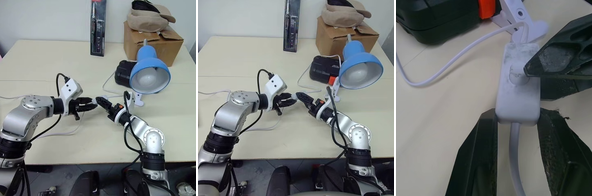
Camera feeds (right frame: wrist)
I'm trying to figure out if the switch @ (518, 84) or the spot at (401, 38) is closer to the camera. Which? The switch @ (518, 84).
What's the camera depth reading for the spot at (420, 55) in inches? 9.4 inches.
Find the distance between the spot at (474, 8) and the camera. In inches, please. 9.0 inches.
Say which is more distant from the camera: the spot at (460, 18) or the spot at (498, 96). The spot at (460, 18).
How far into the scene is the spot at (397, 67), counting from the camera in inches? 9.2 inches.
